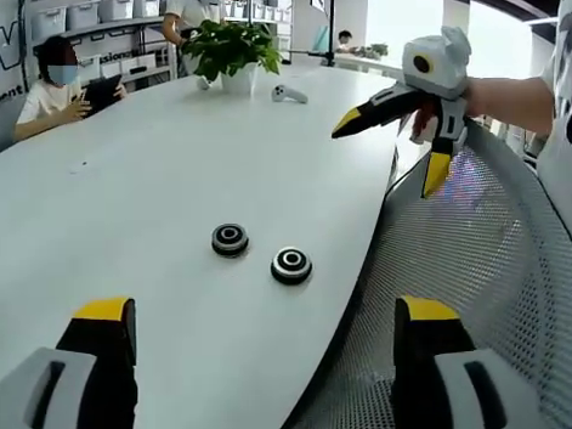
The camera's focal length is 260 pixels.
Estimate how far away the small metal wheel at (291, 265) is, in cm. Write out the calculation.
True size: about 4.2 cm
Opposite edges: (277, 280), (304, 253)
Size in the image = sqrt((304 - 277)^2 + (280 - 253)^2) = 38 px
Depth = focal length * true size / size in the image = 260 * 4.2 / 38 = 28.7 cm
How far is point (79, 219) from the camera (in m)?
0.326
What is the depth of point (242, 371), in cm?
18.1
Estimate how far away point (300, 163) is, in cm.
49.0
